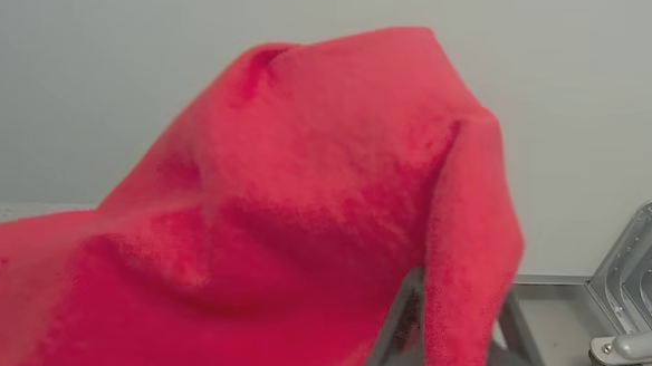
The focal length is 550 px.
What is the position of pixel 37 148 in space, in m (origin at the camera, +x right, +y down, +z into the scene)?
(-0.247, -0.028, 0.544)

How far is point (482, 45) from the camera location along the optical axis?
0.528 meters

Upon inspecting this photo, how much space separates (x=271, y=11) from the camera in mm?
493

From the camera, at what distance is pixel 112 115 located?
533 mm

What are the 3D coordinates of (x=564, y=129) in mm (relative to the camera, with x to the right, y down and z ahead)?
(268, -63, 596)

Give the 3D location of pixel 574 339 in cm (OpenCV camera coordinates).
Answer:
(36.0, 23.0, 74.3)

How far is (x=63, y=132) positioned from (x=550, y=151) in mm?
489

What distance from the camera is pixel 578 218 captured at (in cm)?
68.4

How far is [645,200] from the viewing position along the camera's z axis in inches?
26.85

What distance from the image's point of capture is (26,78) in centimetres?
50.6

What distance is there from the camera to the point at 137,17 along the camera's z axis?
486mm

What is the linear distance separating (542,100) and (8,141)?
1.645 ft

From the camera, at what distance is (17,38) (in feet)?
1.594

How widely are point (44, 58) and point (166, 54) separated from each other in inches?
3.58

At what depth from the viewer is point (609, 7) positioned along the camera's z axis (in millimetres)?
515
